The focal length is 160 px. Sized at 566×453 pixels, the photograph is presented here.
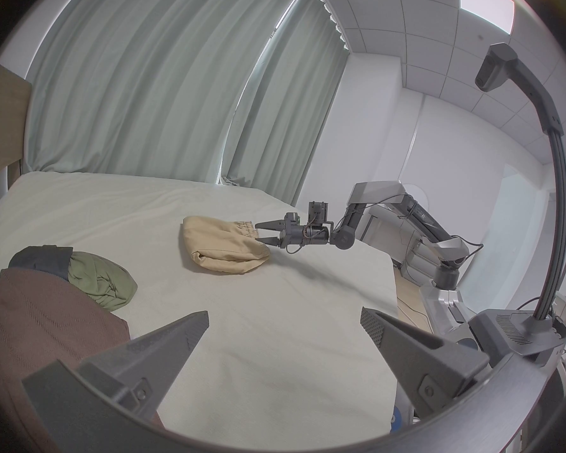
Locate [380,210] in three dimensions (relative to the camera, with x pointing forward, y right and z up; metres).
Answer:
(2.191, 1.421, 0.235)

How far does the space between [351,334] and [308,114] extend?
7.150 ft

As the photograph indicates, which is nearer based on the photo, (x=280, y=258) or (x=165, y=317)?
(x=165, y=317)

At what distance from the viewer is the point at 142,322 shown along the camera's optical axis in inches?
7.04

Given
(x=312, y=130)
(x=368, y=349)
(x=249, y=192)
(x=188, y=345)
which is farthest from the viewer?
(x=312, y=130)

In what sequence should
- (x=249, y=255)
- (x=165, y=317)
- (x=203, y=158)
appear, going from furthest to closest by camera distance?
(x=203, y=158) → (x=249, y=255) → (x=165, y=317)

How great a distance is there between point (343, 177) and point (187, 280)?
87.71 inches

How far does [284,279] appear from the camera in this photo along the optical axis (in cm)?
43.8

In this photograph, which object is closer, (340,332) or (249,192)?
(340,332)

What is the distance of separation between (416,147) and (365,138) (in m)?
1.062

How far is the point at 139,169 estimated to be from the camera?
2.732ft

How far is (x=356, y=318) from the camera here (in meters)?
0.370

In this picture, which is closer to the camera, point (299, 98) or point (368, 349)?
point (368, 349)

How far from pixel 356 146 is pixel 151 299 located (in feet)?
8.081

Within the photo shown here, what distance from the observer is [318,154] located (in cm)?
220.5

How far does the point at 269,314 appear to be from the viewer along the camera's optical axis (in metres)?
0.308

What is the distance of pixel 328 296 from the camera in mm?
428

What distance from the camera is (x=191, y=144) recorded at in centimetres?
104.4

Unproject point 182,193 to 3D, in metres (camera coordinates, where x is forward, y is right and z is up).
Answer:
(0.796, -0.542, 0.181)

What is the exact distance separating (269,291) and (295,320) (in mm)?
91

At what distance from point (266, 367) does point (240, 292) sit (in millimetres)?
167

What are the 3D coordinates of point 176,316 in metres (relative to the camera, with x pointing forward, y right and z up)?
(0.220, -0.175, -0.148)

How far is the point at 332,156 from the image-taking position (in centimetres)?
213.3
